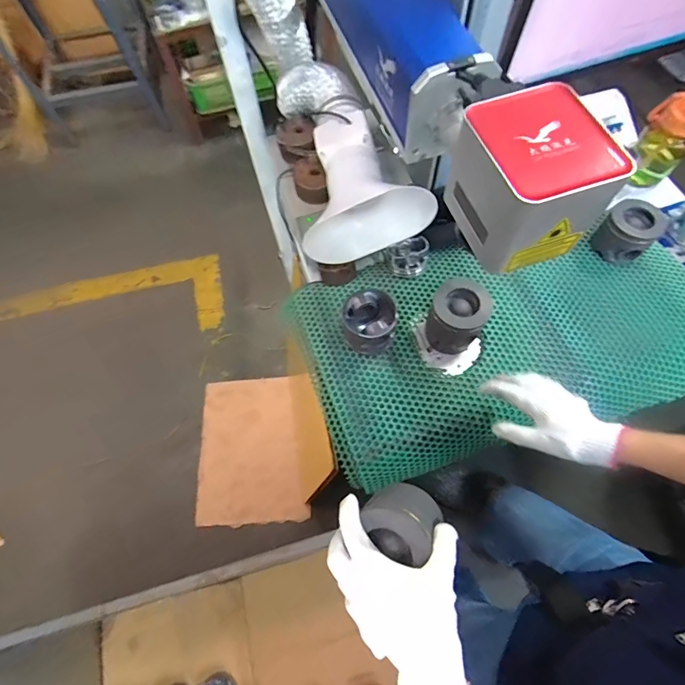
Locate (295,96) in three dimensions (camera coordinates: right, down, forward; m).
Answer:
(-0.080, -0.420, 0.683)

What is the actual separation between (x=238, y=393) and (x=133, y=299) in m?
0.798

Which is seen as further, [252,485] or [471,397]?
[252,485]

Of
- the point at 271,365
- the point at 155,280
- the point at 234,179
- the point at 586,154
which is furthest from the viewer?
the point at 234,179

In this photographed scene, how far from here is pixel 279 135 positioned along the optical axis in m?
0.691

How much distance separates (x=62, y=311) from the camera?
1762mm

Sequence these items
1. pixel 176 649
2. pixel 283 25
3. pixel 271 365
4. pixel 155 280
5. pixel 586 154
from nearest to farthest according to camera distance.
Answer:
1. pixel 586 154
2. pixel 283 25
3. pixel 176 649
4. pixel 271 365
5. pixel 155 280

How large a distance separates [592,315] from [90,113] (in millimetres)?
2357

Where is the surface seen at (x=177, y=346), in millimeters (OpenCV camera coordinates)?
(-793, 21, 1923)

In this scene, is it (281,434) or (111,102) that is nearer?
(281,434)

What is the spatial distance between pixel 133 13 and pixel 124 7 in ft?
0.155

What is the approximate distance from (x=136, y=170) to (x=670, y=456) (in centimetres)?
244.1

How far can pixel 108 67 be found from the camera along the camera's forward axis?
204.3 centimetres

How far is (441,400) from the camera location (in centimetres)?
65.3

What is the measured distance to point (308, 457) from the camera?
1381 millimetres

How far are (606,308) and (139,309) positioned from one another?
6.047 feet

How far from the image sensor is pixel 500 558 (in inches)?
47.51

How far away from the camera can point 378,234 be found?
60.2 cm

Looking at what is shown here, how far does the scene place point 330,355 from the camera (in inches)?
27.36

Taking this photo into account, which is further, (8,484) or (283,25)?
(8,484)

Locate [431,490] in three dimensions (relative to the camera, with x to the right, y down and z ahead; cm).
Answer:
(30.4, 50.3, 136.4)

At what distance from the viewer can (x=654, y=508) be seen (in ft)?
3.745

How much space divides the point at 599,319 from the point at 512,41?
0.469m
